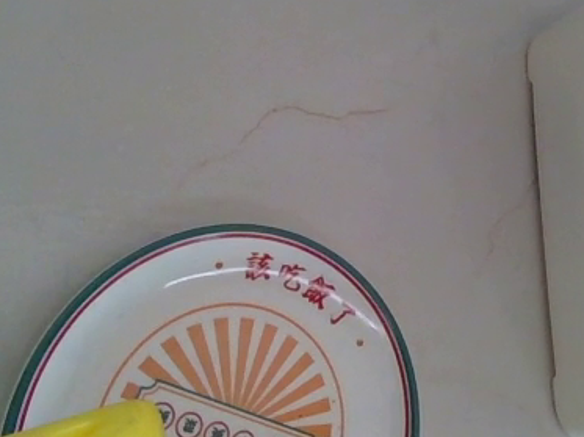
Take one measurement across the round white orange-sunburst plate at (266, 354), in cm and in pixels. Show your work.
Actual span ≈ 17.5 cm
Edges: (11, 401), (415, 401)
Span in pixels = 415 - 11 = 404 px
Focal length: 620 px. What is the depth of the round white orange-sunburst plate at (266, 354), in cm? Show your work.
Distance from the camera = focal length × actual span / span in pixels = 620 × 17.5 / 404 = 26.9 cm
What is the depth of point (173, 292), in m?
0.258
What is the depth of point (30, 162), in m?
0.244
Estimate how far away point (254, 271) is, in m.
0.280
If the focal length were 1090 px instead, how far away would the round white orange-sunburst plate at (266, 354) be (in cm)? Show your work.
Distance from the camera = focal length × actual span / span in pixels = 1090 × 17.5 / 404 = 47.2 cm
